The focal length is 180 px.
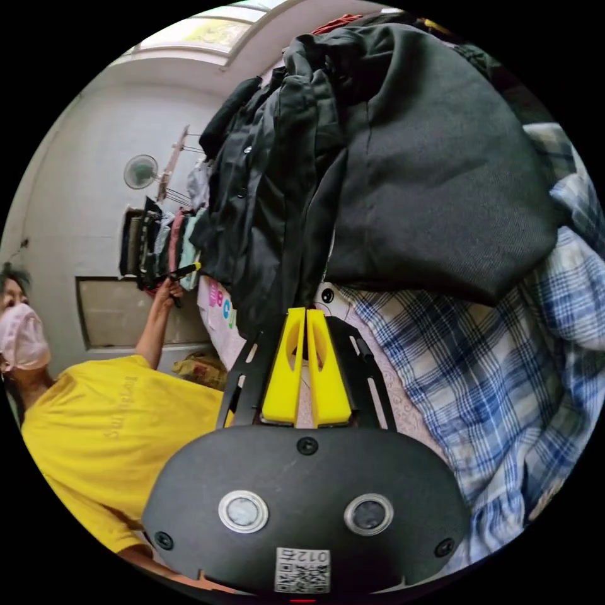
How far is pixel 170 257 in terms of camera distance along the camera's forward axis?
90.2 cm

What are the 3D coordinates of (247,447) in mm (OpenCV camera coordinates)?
(-17, 41, 42)

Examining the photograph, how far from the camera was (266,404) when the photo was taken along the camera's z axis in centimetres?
6.0

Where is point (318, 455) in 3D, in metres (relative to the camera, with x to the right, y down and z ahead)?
(0.004, 0.042, 0.041)

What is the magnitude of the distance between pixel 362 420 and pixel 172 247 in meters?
1.244

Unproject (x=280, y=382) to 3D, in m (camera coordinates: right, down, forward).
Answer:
(-0.010, 0.030, 0.069)

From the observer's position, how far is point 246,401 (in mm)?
61

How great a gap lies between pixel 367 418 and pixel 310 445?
24 millimetres

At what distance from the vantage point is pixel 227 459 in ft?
0.124

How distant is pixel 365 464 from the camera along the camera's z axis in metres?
0.038

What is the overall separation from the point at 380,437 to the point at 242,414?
0.048 meters

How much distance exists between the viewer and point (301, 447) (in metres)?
0.044

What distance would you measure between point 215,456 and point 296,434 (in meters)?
0.026

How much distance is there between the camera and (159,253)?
0.832 metres

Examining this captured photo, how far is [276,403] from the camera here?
6.1 cm

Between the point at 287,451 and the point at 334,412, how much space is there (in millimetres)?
24

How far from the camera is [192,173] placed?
0.949 meters
